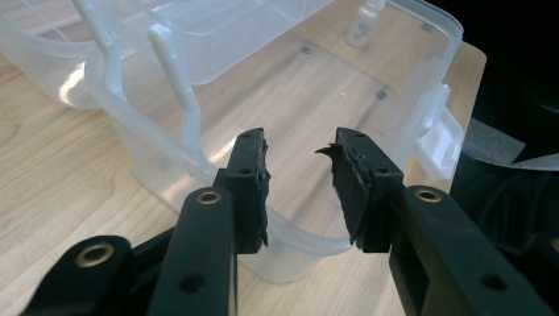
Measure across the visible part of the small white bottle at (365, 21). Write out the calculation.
Physical size ≈ 3.0 cm
Edges: (354, 16), (374, 26)
Size in pixels = √((374 − 354)² + (26 − 16)²) = 22 px
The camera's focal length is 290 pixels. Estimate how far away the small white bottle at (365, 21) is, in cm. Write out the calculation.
Distance from the camera = focal length × physical size / size in pixels = 290 × 3.0 / 22 = 39.5 cm
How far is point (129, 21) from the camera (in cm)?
13.8
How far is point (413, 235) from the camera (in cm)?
6.9
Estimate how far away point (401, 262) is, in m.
0.077
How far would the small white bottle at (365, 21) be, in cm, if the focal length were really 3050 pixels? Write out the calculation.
Distance from the camera = focal length × physical size / size in pixels = 3050 × 3.0 / 22 = 415.9 cm
